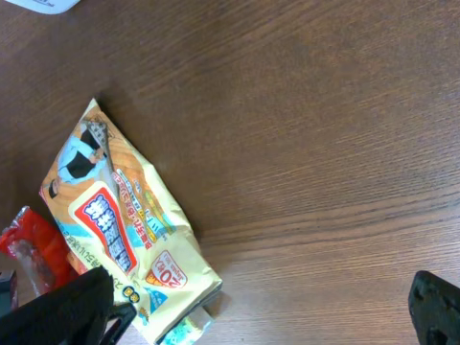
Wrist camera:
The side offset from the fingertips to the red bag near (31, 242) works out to 25 centimetres to the left.
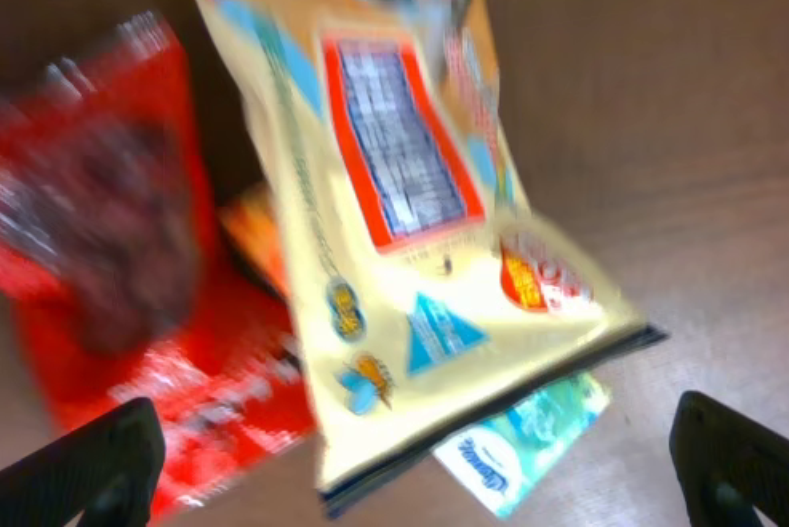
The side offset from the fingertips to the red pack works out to 12 centimetres to the left.
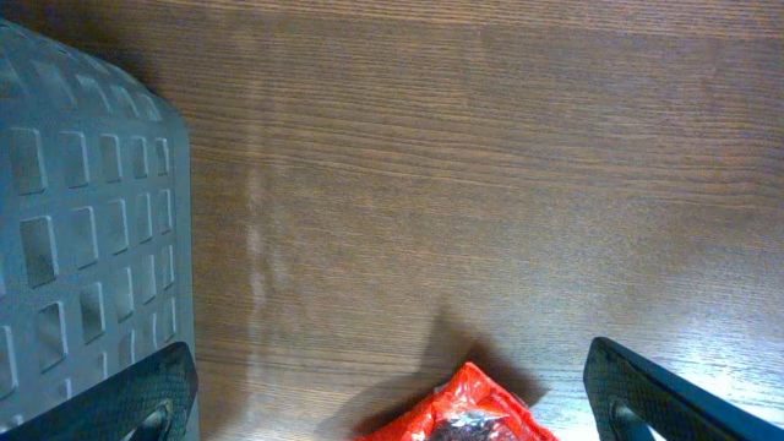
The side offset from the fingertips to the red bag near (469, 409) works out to 5 centimetres to the right.
